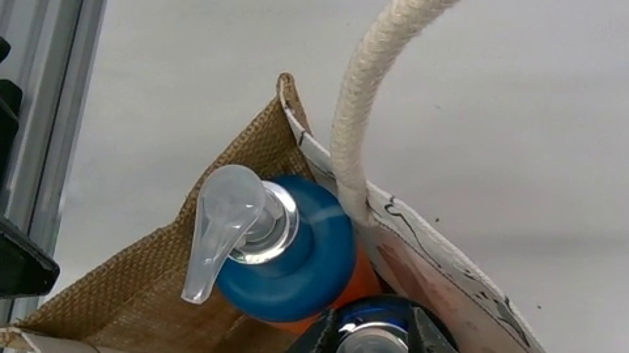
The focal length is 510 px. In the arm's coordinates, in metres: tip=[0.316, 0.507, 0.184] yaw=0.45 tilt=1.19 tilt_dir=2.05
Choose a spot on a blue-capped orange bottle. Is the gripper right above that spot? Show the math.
Blue-capped orange bottle: pixel (357, 318)
Going straight down, the gripper lands at: (371, 322)
Offset right in the picture ≈ -0.004 m
Offset up in the picture ≈ 0.002 m
Picture right, in the arm's axes = (cos(yaw), sin(yaw)) = (cos(0.45), sin(0.45)) = (0.900, 0.435)
Picture up, in the arm's axes = (-sin(yaw), cos(yaw)) = (-0.435, 0.900)
Move = offset right × picture right + offset up × picture up = -0.004 × (0.900, 0.435) + 0.002 × (-0.435, 0.900) = (-0.004, 0.000) m
Goal = tip + move = (0.316, 0.507) + (-0.004, 0.000) = (0.312, 0.507) m
Length of the move = √((-0.004)² + 0.000²) = 0.004 m
Lined up (within 0.02 m)? 0.004 < 0.02, so yes
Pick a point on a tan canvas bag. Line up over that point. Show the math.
Tan canvas bag: pixel (135, 288)
Going straight down, the gripper lands at: (371, 322)
Offset right in the picture ≈ -0.090 m
Offset up in the picture ≈ 0.019 m
Picture right, in the arm's axes = (cos(yaw), sin(yaw)) = (cos(0.45), sin(0.45)) = (0.900, 0.435)
Picture up, in the arm's axes = (-sin(yaw), cos(yaw)) = (-0.435, 0.900)
Move = offset right × picture right + offset up × picture up = -0.090 × (0.900, 0.435) + 0.019 × (-0.435, 0.900) = (-0.089, -0.022) m
Goal = tip + move = (0.316, 0.507) + (-0.089, -0.022) = (0.227, 0.485) m
Length of the move = √((-0.089)² + (-0.022)²) = 0.092 m
Lined up before moving (within 0.02 m)? 0.092 ≥ 0.02, so no
